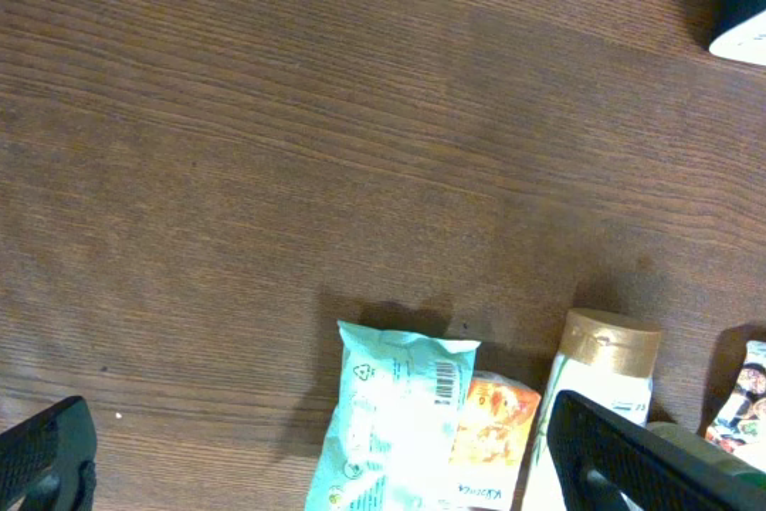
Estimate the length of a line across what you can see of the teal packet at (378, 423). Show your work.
Physical size ≈ 6.8 cm
Edges: (333, 416), (455, 436)
Size in the image = √((455 - 333)² + (436 - 416)²) = 124 px
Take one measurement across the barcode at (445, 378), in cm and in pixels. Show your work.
Physical size ≈ 2.2 cm
Edges: (445, 362), (445, 403)
Size in the image = 403 - 362 = 41 px
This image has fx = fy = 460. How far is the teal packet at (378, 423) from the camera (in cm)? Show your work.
Depth = focal length × physical size / size in the image = 460 × 6.8 / 124 = 25.2 cm
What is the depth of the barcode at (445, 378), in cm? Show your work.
Depth = focal length × physical size / size in the image = 460 × 2.2 / 41 = 24.7 cm
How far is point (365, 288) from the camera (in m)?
0.275
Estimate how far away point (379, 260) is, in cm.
27.5
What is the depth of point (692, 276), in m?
0.300
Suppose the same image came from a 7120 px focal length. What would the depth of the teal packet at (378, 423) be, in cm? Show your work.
Depth = focal length × physical size / size in the image = 7120 × 6.8 / 124 = 390.5 cm
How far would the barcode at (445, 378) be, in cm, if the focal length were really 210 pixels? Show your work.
Depth = focal length × physical size / size in the image = 210 × 2.2 / 41 = 11.3 cm
